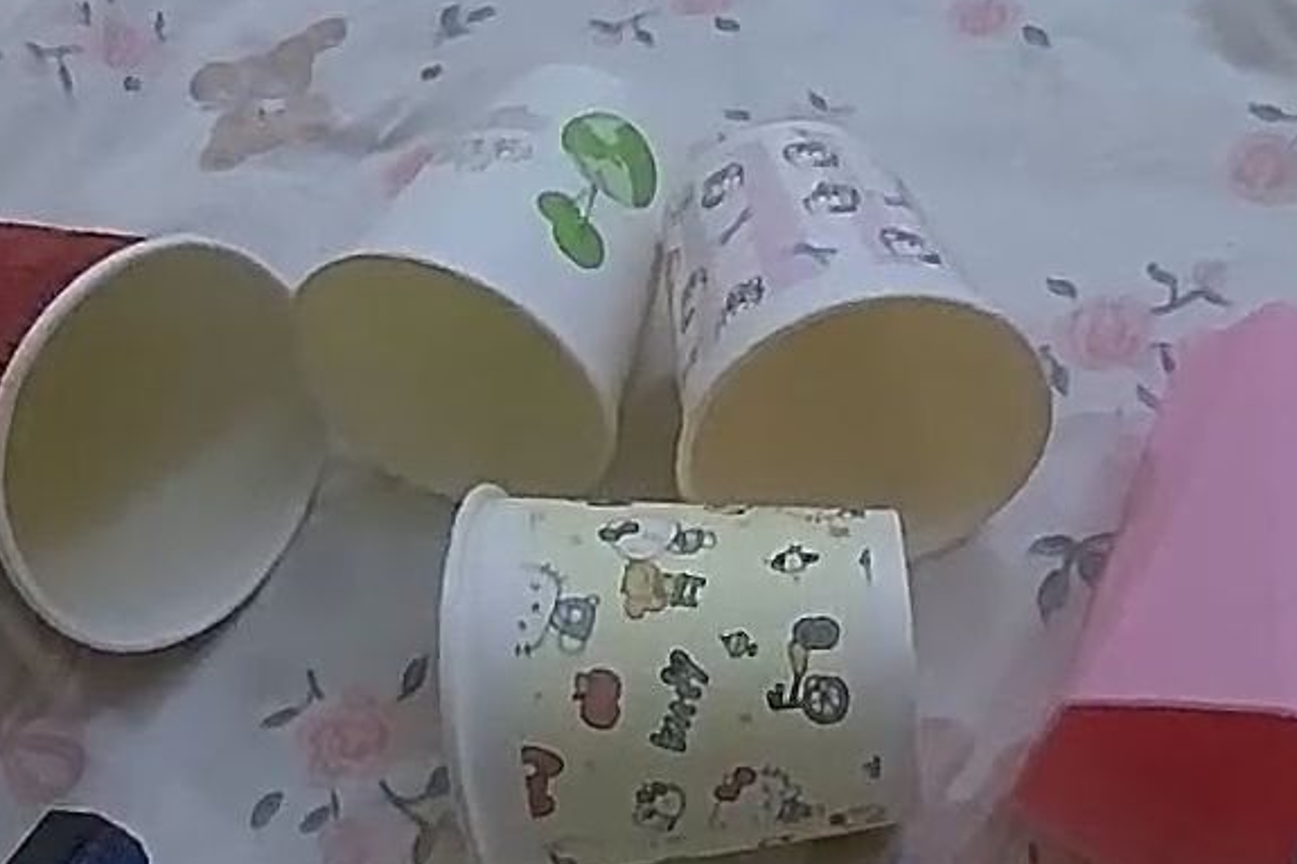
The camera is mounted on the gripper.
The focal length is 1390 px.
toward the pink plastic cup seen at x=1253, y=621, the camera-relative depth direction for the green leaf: closer
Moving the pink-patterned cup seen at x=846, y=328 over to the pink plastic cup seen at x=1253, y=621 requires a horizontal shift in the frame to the right.
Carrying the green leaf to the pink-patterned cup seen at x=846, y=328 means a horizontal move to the right in the frame.
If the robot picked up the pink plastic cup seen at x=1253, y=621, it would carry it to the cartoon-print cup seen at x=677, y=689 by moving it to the left in the frame.
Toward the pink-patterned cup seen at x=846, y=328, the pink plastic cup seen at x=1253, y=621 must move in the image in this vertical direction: up.
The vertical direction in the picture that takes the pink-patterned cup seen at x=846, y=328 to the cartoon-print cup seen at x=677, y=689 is down.
